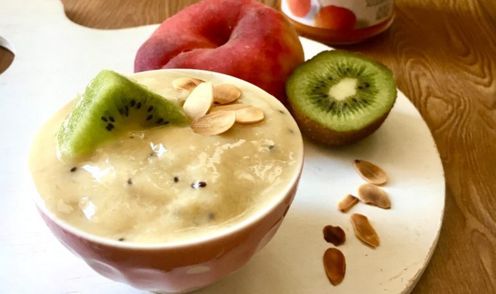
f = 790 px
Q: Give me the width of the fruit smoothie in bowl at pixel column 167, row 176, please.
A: 4 inches
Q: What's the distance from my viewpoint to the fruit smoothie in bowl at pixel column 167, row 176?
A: 12 inches
